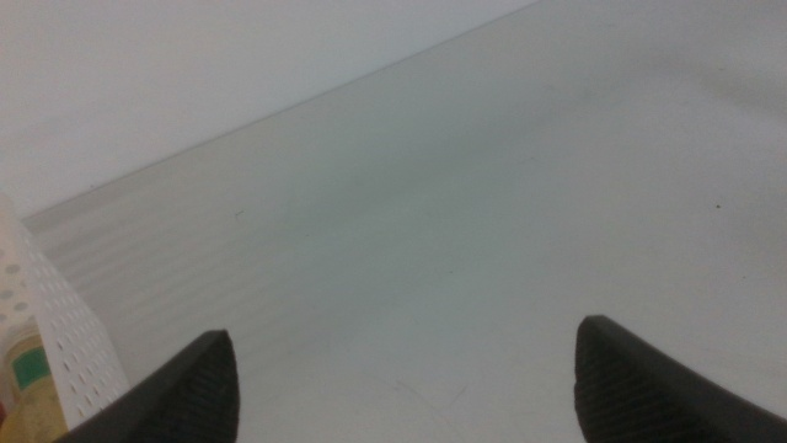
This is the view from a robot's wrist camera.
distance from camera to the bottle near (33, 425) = 329 mm
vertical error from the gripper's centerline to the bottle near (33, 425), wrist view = 158 mm down
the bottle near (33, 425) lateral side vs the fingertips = left
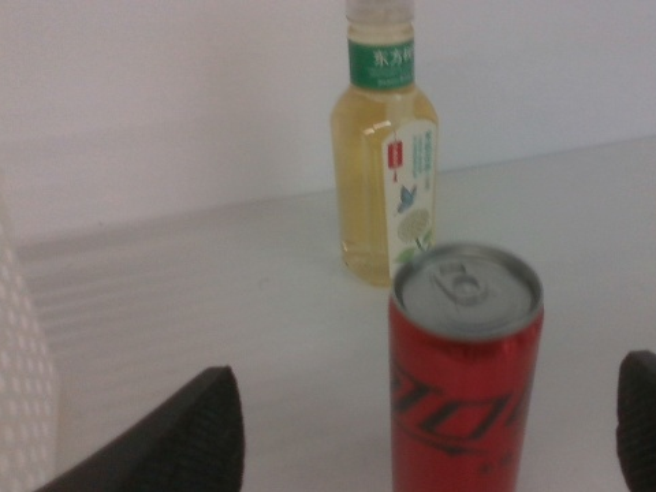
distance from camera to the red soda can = 217 mm
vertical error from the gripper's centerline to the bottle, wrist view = 7 mm up
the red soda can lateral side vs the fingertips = right
